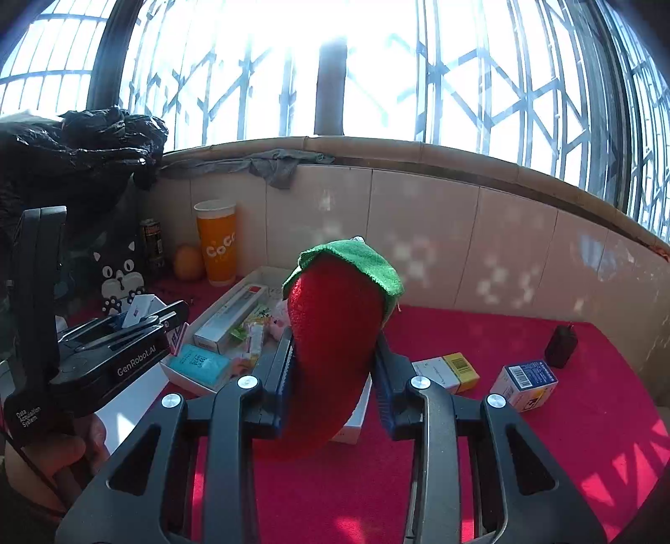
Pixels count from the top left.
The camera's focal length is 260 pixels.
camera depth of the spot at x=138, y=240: 430 mm
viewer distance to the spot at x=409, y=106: 504 mm
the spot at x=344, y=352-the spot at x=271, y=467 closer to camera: the spot at x=344, y=352
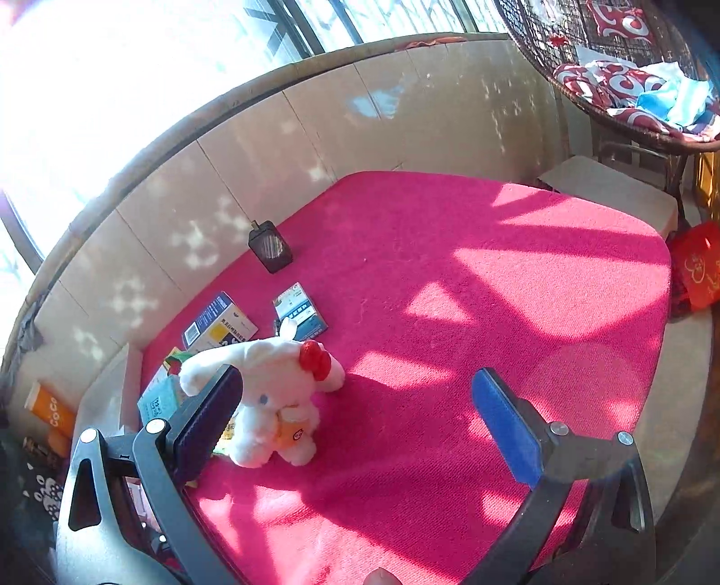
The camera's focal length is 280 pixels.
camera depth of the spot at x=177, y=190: 409 mm
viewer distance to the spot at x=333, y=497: 152 mm
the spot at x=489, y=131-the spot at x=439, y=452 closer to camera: the spot at x=439, y=452
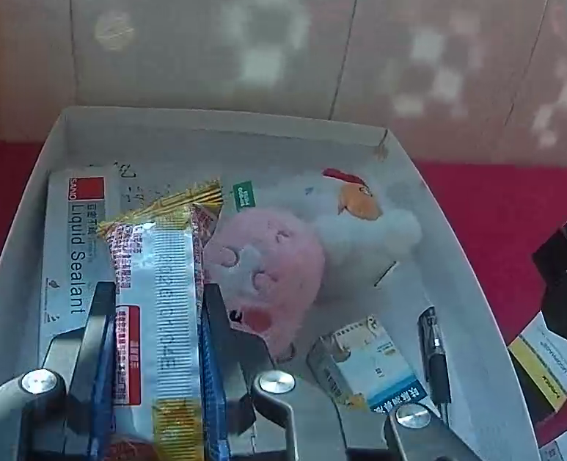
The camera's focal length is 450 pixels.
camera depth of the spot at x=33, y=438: 65 mm
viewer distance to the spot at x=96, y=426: 73 mm
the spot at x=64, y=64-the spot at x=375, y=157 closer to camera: the spot at x=64, y=64
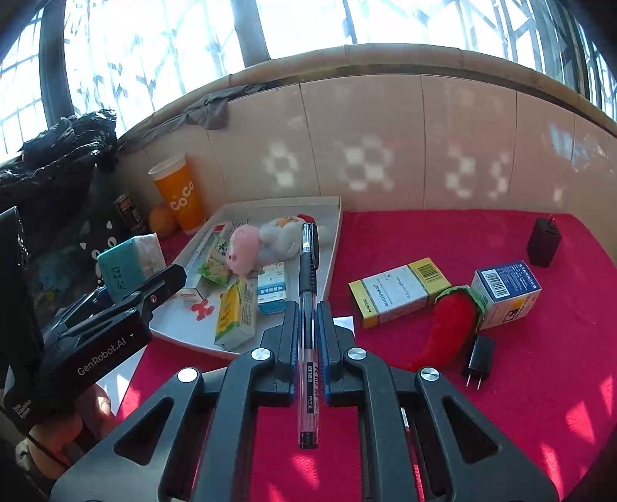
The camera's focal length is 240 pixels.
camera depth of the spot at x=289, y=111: 352 mm
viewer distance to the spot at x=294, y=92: 328 mm
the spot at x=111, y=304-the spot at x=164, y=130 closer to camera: the spot at x=111, y=304
